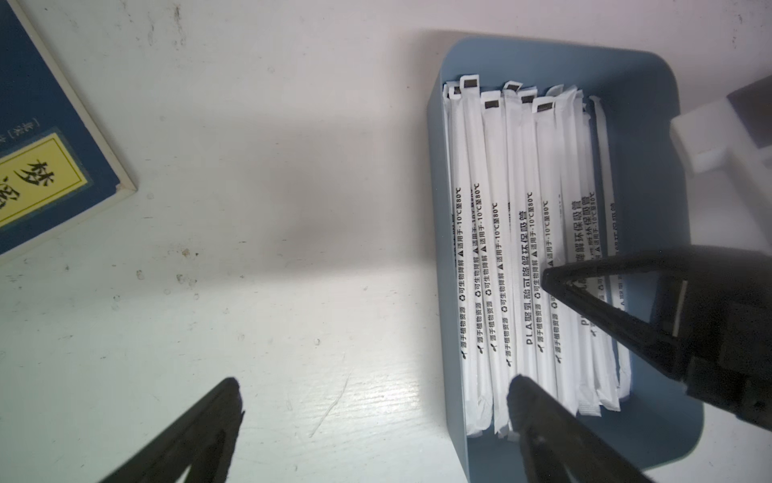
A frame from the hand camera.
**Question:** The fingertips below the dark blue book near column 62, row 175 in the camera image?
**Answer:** yes

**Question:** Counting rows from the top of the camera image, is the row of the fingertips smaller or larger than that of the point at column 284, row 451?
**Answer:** smaller

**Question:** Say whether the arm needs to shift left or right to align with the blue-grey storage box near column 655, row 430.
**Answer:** right

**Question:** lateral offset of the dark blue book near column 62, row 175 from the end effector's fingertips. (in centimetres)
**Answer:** left: 17.6

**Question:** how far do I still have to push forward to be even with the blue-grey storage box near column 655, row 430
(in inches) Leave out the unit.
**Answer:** 2.3

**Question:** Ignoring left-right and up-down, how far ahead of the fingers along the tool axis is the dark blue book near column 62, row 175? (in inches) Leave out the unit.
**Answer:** 3.3

